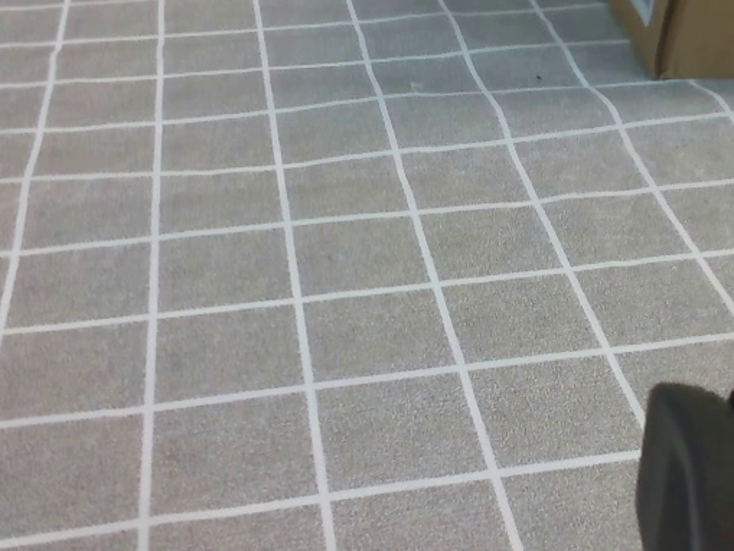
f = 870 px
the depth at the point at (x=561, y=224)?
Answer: The point at (x=561, y=224) sits about 12.9in away.
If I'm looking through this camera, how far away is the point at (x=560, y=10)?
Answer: The camera is 17.7in from the point at (x=560, y=10).
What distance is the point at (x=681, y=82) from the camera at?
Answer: 15.7in, roughly.
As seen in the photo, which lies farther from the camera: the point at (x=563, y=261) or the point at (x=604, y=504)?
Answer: The point at (x=563, y=261) is further.
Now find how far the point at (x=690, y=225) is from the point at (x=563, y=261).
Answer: Roughly 2.1in in a straight line.
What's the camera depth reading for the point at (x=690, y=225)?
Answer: It's 12.8in away.
